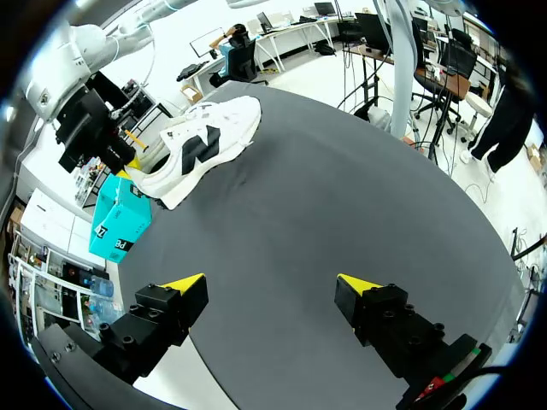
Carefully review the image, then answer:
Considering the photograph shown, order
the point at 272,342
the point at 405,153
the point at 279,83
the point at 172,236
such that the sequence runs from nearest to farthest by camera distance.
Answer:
the point at 272,342, the point at 405,153, the point at 172,236, the point at 279,83

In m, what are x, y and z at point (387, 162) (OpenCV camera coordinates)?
(0.251, -0.102, 0.325)

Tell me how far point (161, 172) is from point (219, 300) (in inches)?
10.47

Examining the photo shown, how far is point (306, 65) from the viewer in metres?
2.33

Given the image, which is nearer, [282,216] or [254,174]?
[282,216]

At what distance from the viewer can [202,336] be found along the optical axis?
296 mm

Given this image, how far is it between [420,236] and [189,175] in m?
0.43

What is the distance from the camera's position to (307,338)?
0.24 metres

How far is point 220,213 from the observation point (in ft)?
1.38

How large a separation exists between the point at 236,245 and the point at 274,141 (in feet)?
0.96

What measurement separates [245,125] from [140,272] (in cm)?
54.0

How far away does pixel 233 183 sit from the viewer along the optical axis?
0.45 metres

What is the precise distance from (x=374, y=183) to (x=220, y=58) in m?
2.83

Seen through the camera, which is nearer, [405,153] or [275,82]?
[405,153]

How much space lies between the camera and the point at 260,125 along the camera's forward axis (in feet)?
1.74

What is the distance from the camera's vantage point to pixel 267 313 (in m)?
0.28

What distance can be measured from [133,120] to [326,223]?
2.95 meters

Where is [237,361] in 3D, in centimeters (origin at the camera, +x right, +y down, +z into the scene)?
(-6.7, 29.4, 25.1)

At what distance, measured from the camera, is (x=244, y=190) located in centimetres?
42.8

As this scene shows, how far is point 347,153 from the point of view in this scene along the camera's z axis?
371mm

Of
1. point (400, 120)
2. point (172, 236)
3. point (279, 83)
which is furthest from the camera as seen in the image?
point (279, 83)

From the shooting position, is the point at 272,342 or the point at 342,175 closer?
the point at 272,342

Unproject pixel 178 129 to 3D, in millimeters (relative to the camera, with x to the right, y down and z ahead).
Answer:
(-157, -134, 252)
